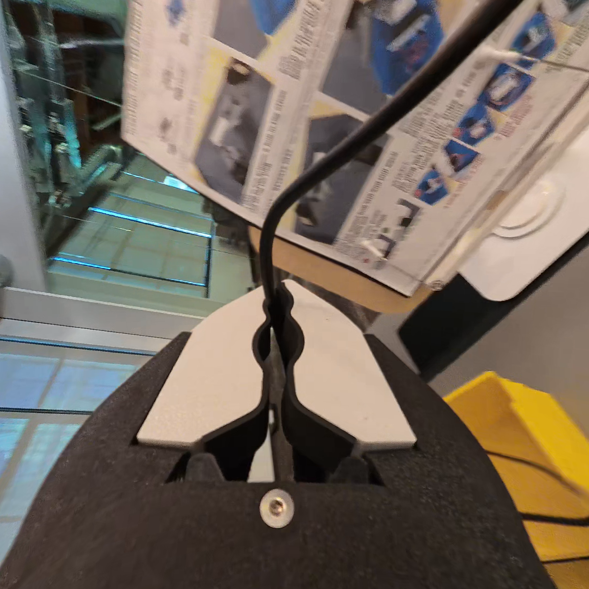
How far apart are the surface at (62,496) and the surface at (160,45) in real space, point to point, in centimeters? The distance is about 41 cm.
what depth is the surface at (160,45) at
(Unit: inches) That's 12 in.
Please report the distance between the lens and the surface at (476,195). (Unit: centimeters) The camera is 29 cm from the surface at (476,195).
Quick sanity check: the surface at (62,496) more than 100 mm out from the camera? No
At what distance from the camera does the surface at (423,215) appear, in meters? I'd say 0.31 m.
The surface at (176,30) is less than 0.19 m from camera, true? No
